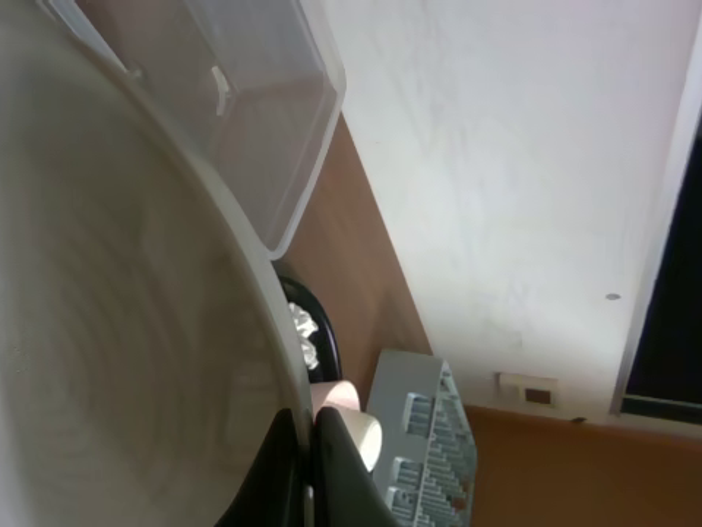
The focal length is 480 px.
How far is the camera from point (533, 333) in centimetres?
93.7

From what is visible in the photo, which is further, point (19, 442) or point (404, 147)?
point (404, 147)

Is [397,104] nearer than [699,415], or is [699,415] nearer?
[397,104]

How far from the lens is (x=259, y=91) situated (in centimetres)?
40.5

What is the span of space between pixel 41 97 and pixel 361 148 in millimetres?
585

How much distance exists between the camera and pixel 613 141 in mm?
562

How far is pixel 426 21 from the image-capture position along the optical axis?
19.79 inches

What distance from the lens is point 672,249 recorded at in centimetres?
66.7

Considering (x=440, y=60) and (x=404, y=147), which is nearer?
(x=440, y=60)

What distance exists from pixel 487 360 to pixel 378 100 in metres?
0.69

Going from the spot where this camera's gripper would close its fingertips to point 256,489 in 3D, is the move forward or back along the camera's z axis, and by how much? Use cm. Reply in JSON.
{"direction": "back", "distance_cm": 3.1}

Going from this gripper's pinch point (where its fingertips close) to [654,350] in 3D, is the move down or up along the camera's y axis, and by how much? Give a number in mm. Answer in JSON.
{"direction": "down", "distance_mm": 118}

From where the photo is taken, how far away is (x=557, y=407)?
1165mm

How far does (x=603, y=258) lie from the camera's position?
72.3cm

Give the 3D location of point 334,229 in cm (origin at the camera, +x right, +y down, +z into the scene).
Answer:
(-2.3, -4.4, 61.1)

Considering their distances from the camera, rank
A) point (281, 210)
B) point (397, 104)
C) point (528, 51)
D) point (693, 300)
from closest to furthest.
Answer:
point (281, 210)
point (528, 51)
point (397, 104)
point (693, 300)

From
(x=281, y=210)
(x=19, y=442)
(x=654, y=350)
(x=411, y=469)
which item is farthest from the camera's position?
(x=654, y=350)

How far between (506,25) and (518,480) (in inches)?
39.70

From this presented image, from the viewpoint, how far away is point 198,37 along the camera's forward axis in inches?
14.32

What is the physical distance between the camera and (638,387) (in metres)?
0.96

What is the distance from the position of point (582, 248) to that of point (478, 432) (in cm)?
68.1

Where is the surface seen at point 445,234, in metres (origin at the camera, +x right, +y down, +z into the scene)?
(0.148, -0.046, 0.772)

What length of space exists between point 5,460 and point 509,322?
0.90 metres

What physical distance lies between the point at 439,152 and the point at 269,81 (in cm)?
30.8

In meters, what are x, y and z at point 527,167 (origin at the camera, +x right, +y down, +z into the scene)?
(0.223, -0.122, 0.624)

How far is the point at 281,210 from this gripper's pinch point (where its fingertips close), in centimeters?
24.2

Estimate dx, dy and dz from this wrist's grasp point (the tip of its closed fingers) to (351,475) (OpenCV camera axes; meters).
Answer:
(0.009, -0.003, -0.026)
